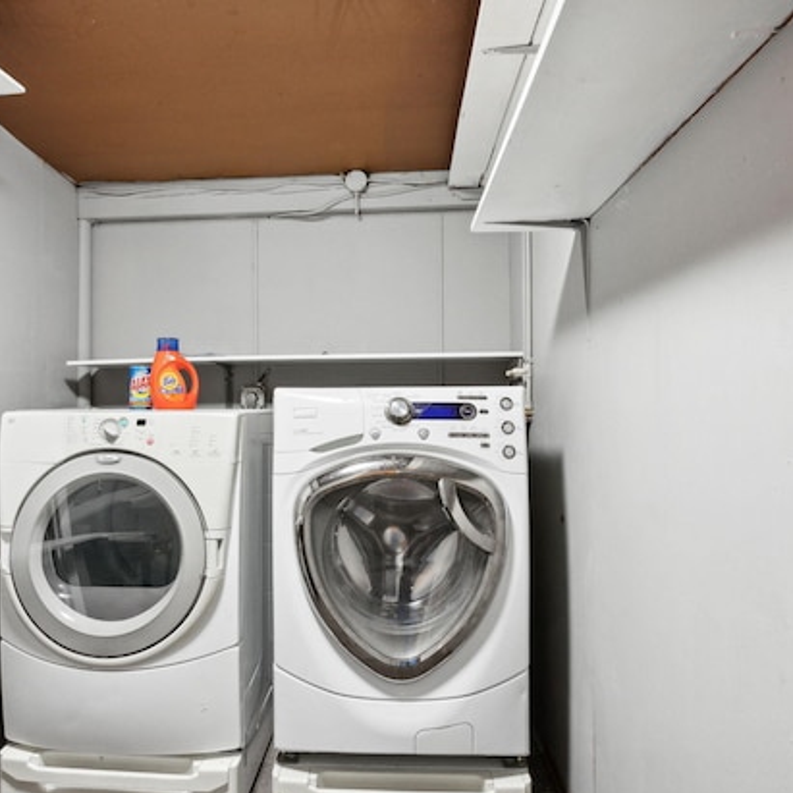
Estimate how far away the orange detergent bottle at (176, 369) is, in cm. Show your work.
Endpoints: (174, 337), (174, 409)
Real span ≈ 25.9 cm
Span in the image = 409 − 337 = 72 px
Focal length ≈ 560 px
Depth = focal length × real span ÷ span in the image = 560 × 25.9 ÷ 72 = 201.4 cm
